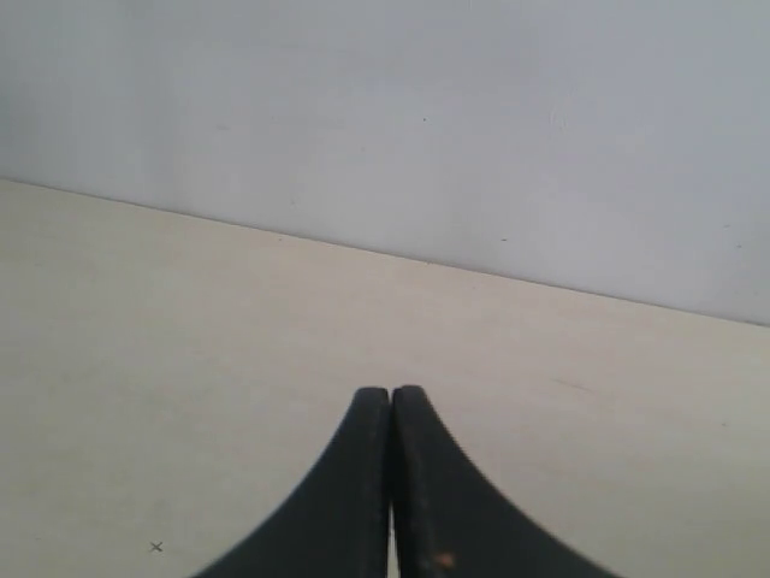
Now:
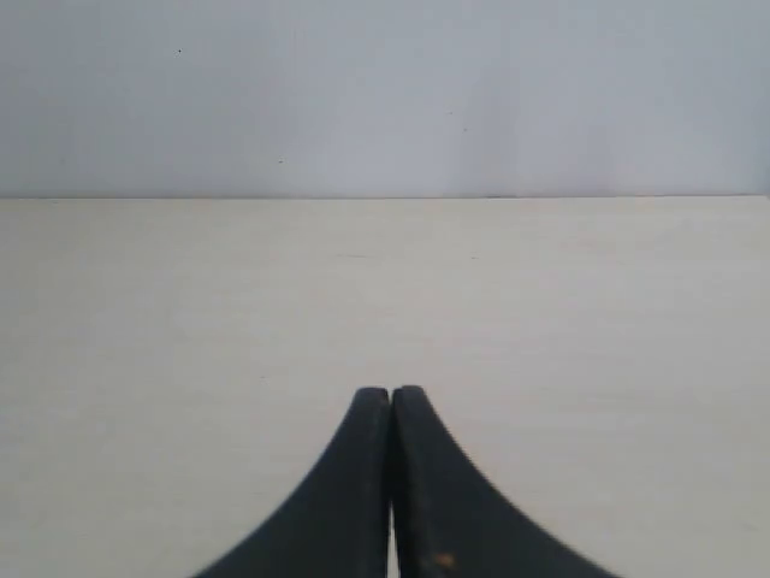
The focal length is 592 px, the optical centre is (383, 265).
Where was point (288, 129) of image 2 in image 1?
[523, 211]
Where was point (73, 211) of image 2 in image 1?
[299, 256]
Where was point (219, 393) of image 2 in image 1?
hidden
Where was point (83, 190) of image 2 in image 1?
[309, 231]
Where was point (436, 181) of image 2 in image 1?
[685, 291]
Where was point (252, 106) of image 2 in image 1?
[489, 183]
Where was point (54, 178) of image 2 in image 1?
[285, 216]
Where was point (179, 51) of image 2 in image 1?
[427, 122]
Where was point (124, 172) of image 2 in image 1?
[349, 222]
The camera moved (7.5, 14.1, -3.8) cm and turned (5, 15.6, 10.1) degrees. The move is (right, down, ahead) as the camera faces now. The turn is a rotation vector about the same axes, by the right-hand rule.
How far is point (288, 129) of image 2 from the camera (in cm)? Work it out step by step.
Same point in image 1: (523, 211)
Lens distortion: small
Without the rotation = (523, 211) rotated by (-5, -15.6, -10.1) degrees = (353, 255)
Disparity in y = 255 - 129 = 126 px
Pixels from centre = 255 - 265 = -10 px
Depth = (focal length * move down - pixels from centre * move ahead) / disparity = (592 * 14.1 - (-10) * (-3.8)) / 126 = (8347.2 - 38) / 126 = 8309.2 / 126 = 65.9 cm
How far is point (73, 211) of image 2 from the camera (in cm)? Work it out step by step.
Same point in image 1: (299, 256)
Lens distortion: small
Without the rotation = (299, 256) rotated by (-5, -15.6, -10.1) degrees = (128, 340)
Disparity in y = 340 - 211 = 129 px
Pixels from centre = 340 - 265 = 75 px
Depth = (focal length * move down - pixels from centre * move ahead) / disparity = (592 * 14.1 - 75 * (-3.8)) / 129 = (8347.2 - (-285)) / 129 = 8632.2 / 129 = 66.9 cm
